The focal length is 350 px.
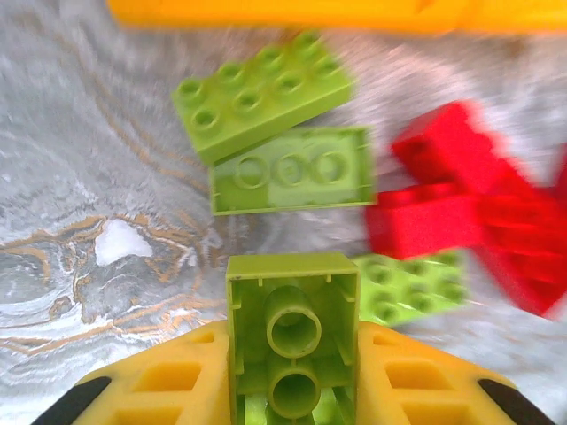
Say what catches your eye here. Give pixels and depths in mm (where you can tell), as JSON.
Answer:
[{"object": "orange bin wall", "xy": [266, 11]}, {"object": "lime green brick", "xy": [292, 328], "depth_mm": 91}]

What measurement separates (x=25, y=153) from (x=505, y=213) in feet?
0.628

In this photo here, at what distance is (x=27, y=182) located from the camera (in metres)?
0.132

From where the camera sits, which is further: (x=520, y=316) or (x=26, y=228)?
(x=520, y=316)

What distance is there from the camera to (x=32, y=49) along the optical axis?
131 mm

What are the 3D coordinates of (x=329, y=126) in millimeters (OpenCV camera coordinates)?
(18, -37, 149)

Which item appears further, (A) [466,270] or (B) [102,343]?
(A) [466,270]

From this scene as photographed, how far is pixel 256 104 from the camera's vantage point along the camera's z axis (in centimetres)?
12.2

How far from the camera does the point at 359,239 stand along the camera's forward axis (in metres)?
0.154

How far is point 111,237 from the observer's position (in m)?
0.138

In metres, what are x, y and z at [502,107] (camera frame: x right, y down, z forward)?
(0.102, -0.050, 0.163)

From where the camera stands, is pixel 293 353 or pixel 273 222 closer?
pixel 293 353

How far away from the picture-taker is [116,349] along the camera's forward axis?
0.139 metres

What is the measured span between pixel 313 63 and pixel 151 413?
11.9 cm

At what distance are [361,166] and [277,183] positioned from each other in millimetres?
35

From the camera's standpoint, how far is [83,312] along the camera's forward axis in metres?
0.137

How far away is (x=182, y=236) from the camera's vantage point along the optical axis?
14.2 cm

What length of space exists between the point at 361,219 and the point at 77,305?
4.79 inches
